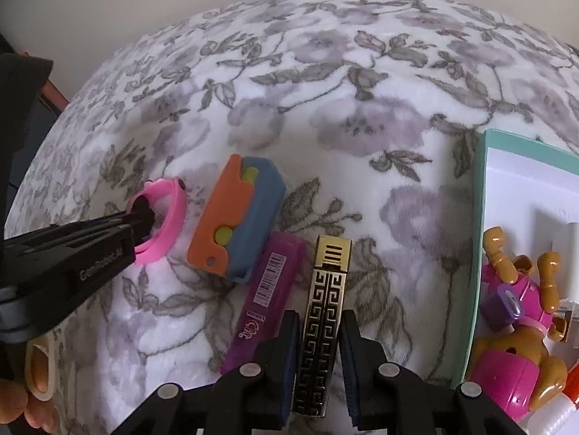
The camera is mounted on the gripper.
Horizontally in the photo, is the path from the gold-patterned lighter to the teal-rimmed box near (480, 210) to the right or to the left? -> Right.
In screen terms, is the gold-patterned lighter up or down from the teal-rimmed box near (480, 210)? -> Down.
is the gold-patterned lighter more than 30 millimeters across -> No.
